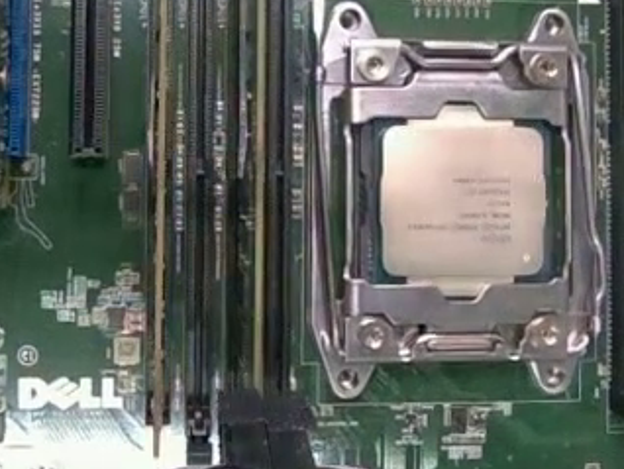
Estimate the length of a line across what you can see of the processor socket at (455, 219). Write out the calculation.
Real span: about 8.3 cm
Edges: (455, 42), (455, 360)
Span in pixels = 360 - 42 = 318 px
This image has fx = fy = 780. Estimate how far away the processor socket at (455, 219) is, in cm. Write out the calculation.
Depth = focal length * real span / span in pixels = 780 * 8.3 / 318 = 20.4 cm
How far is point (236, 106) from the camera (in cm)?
20.2
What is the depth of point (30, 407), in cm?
19.8
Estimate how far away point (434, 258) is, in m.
0.199
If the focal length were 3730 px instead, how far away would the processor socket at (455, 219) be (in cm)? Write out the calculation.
Depth = focal length * real span / span in pixels = 3730 * 8.3 / 318 = 97.4 cm
